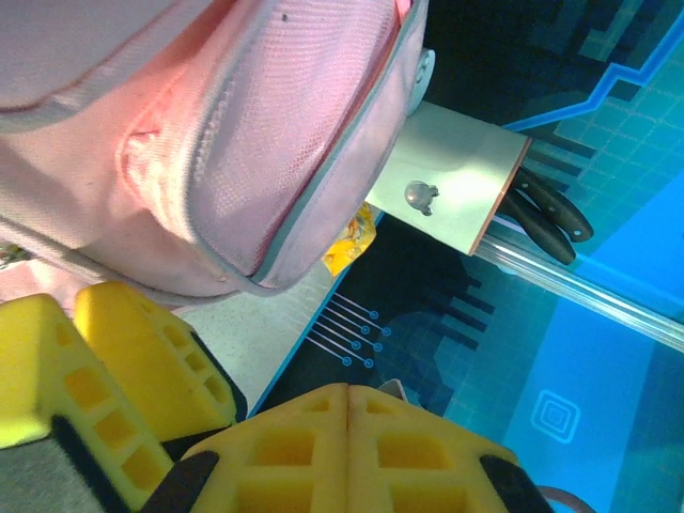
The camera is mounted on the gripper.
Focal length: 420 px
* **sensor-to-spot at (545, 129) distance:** 24.4 inches.
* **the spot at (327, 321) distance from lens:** 33.9 inches.
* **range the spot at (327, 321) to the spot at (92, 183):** 29.5 inches.
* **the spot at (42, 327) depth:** 3.7 inches.
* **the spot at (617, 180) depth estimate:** 24.8 inches.
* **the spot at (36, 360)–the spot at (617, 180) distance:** 29.2 inches.
